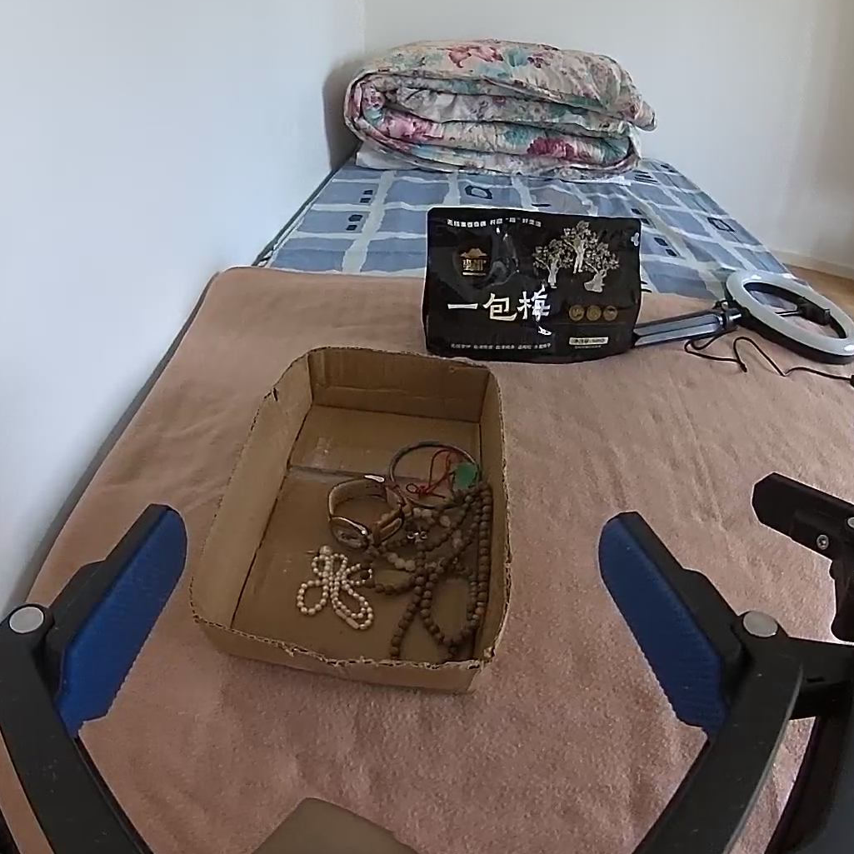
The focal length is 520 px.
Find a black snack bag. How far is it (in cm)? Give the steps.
Location: (517, 284)
Edges: (528, 360), (536, 212)
Size in pixels = √((536 - 528)² + (360 - 212)²) = 148 px
Actual size ≈ 15.4 cm
Distance = focal length × actual size / size in pixels = 520 × 15.4 / 148 = 54.1 cm
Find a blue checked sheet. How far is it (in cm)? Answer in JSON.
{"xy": [365, 224], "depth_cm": 89.0}
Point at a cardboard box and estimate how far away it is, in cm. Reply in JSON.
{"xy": [342, 408], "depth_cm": 46.1}
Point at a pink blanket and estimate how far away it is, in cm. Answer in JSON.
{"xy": [526, 788], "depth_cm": 20.8}
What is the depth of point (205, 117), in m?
0.571
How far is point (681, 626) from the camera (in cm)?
7.2
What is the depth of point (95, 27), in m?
0.333
